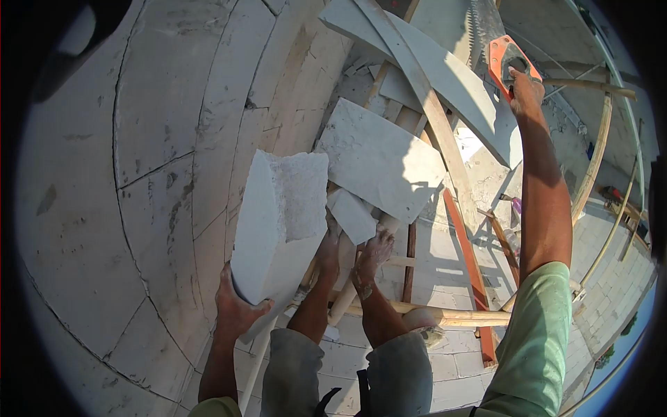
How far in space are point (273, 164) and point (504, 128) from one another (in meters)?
0.478

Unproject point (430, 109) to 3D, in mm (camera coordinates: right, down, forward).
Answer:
(187, -206, 380)

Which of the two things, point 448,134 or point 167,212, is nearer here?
point 167,212

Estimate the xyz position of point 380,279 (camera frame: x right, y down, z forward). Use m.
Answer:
(0.299, 0.524, 1.499)

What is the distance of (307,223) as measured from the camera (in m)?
0.366

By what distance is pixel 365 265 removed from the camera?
2.107 feet

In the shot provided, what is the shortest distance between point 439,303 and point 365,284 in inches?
47.32

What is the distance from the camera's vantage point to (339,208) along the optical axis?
573 millimetres

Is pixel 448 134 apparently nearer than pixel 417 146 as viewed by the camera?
Yes

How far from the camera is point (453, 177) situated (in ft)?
1.355

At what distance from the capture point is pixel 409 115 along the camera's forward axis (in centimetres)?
50.7

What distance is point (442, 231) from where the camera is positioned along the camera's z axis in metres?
2.585

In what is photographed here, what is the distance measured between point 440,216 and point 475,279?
1302 millimetres

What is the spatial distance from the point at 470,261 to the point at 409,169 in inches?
59.97

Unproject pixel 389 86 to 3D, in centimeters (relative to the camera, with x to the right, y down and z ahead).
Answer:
(12.4, -30.9, 46.6)

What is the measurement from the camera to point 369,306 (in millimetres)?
537

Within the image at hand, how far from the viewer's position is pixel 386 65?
1.498 feet

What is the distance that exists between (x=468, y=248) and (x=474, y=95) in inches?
65.74

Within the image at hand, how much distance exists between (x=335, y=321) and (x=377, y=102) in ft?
3.023

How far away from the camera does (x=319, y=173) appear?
0.395 metres
